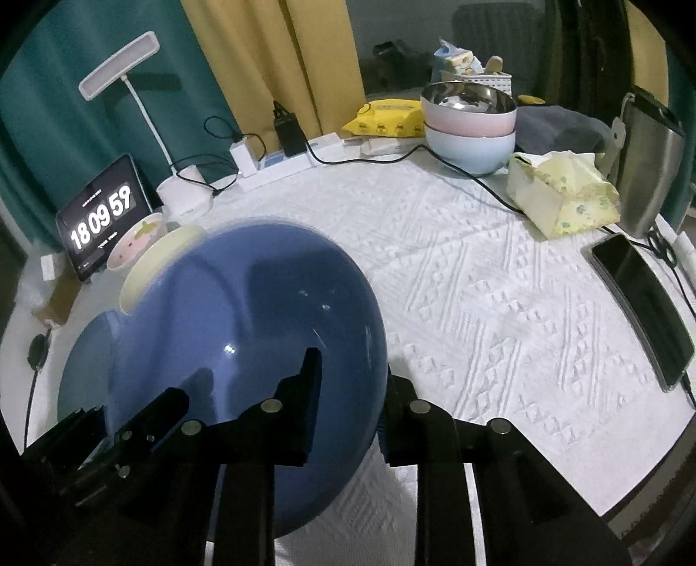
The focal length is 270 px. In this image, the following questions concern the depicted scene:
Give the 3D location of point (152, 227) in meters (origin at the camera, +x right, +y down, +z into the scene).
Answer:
(-0.313, -0.093, 0.348)

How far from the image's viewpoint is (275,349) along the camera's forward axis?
17.3 cm

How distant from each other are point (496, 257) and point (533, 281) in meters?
0.041

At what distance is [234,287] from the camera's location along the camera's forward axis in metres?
0.163

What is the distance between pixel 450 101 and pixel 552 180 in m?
0.173

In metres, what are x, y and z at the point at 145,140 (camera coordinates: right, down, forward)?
(-0.371, -0.266, 0.342)

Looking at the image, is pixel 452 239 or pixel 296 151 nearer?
pixel 452 239

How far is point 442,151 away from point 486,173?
64mm

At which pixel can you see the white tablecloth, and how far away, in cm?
(500,305), 18.1 cm

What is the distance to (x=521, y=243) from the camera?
0.211 m

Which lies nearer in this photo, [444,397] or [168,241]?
[444,397]

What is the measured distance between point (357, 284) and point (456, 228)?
17.1 centimetres

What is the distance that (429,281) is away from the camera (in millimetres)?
214

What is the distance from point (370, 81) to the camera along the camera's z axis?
21.41 inches

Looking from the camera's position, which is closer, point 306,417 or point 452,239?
point 306,417

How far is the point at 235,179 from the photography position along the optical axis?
1.426 ft

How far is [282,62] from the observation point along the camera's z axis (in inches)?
12.49

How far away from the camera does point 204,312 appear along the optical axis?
160 mm
